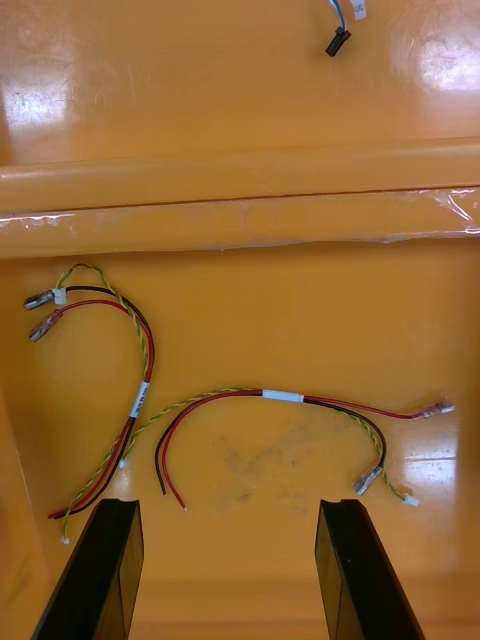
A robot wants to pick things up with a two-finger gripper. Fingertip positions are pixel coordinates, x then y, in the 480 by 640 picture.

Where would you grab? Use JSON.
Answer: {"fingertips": [[43, 252], [67, 335]]}

